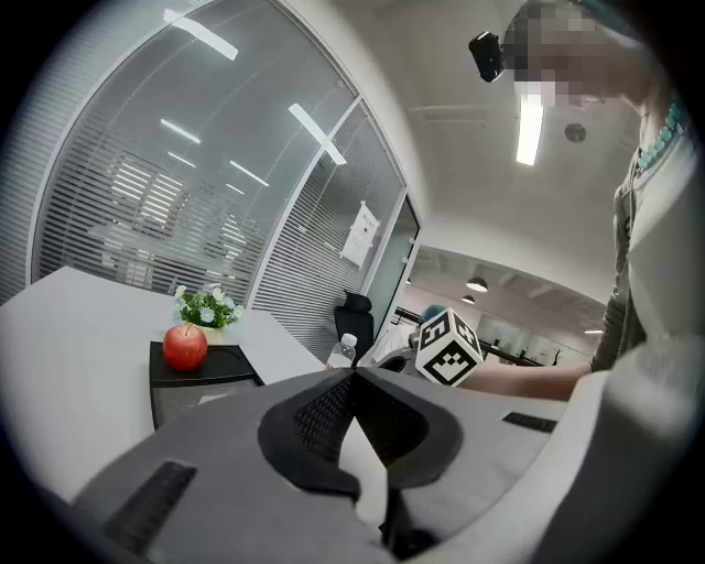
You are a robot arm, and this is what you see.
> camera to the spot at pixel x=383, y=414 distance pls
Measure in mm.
Roughly 72mm
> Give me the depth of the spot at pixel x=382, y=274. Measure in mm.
Roughly 1992mm
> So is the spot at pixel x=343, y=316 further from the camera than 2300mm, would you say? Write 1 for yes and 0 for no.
0
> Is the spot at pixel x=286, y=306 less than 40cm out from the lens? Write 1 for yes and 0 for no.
0
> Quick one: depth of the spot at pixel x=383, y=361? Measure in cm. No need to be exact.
Roughly 28cm
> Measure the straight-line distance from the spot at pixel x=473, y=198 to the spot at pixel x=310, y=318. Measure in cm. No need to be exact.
Roughly 314cm
